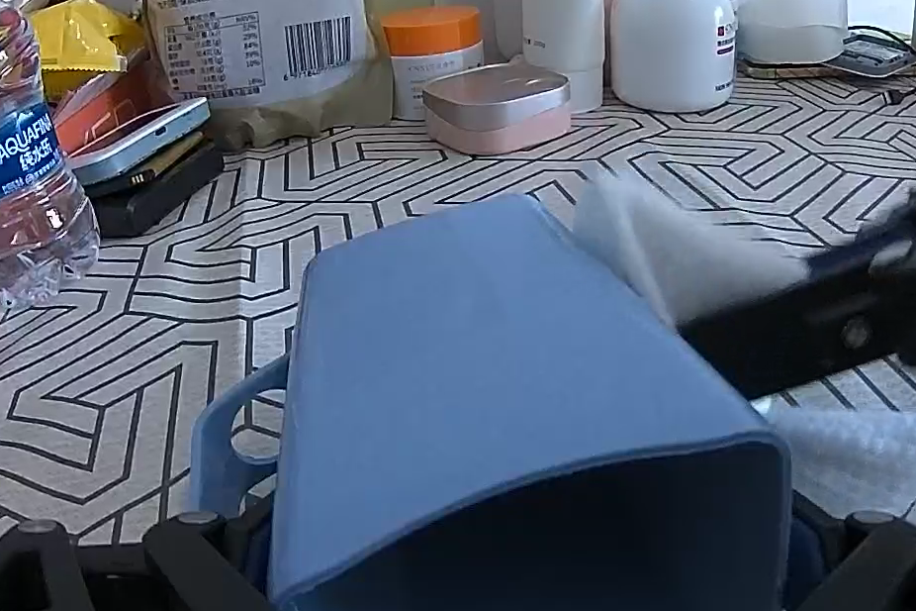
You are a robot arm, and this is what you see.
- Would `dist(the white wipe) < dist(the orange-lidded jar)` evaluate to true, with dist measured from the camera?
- Yes.
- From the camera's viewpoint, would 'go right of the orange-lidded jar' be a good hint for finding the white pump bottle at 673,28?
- Yes.
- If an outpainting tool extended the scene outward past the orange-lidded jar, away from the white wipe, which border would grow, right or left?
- Left.
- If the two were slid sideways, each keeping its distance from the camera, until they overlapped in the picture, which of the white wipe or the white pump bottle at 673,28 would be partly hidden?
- The white pump bottle.
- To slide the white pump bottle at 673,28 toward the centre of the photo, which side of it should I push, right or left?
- Right.
